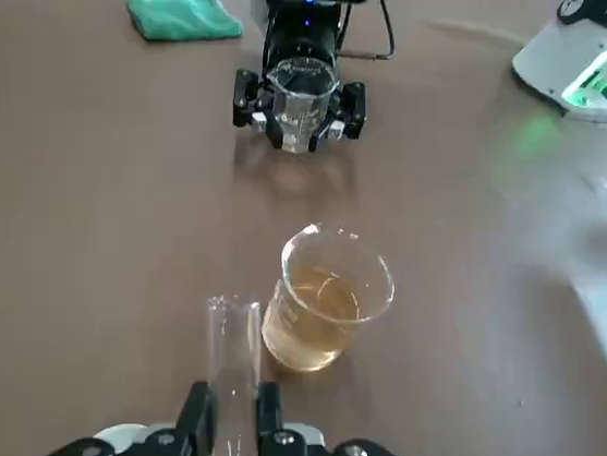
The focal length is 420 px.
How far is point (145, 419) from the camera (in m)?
0.30
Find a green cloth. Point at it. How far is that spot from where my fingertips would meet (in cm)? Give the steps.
Where the fingertips would meet: pixel (237, 405), depth ~ 15.6 cm
Green cloth: pixel (160, 19), depth ~ 57.3 cm
Forward = object depth - fingertip depth = 57.3 - 15.6 = 41.7 cm
Right of the fingertips ~ -12.8 cm
Down from the fingertips ~ -39.0 cm
Straight-line distance = sqrt(forward**2 + right**2 + down**2) = sqrt(41.7**2 + (-12.8)**2 + (-39.0)**2) = 58.5 cm
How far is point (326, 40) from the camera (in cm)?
43.3
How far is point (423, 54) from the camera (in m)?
0.69
